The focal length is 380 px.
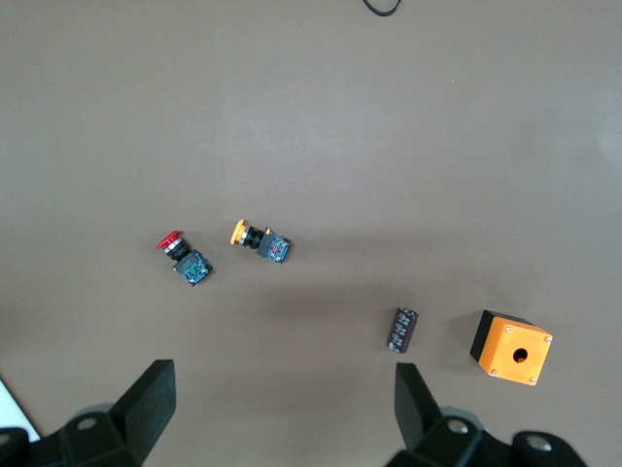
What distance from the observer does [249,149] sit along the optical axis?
532mm

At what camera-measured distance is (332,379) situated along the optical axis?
581 mm

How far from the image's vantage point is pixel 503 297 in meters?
0.568

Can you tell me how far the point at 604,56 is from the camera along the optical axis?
525 millimetres

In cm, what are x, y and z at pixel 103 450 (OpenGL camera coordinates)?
(-5.4, -5.6, -9.6)

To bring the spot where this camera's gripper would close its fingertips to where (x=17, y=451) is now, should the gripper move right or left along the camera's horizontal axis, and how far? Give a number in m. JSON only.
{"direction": "left", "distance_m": 0.066}

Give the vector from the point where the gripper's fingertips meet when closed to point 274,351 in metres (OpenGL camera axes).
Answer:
(-0.048, -0.118, -0.409)

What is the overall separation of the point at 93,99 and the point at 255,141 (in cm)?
23.1

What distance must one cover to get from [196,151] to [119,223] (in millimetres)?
155

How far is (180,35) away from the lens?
510 millimetres

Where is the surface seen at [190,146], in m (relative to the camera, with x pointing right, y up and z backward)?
(-0.173, 0.125, -0.530)

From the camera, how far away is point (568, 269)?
0.564 metres

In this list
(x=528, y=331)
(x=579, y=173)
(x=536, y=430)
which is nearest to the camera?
(x=528, y=331)

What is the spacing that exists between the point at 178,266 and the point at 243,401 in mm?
237

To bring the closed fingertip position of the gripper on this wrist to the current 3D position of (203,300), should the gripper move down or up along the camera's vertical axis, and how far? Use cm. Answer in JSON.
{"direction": "down", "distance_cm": 3.7}

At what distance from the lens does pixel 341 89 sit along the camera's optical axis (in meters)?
0.524

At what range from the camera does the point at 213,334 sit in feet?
1.860

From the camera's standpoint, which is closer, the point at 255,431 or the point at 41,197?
the point at 41,197

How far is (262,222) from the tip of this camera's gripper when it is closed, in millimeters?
395

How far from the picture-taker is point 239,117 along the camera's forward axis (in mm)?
526

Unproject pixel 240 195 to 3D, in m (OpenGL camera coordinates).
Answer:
(-0.105, 0.057, -0.540)

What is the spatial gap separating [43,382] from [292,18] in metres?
0.652

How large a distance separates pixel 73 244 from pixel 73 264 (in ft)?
0.095

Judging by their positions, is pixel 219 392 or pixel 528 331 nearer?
pixel 528 331

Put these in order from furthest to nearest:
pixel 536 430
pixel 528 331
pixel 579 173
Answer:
pixel 536 430 > pixel 579 173 > pixel 528 331

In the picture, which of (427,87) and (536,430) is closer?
(427,87)

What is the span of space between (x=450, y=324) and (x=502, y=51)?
1.315 feet
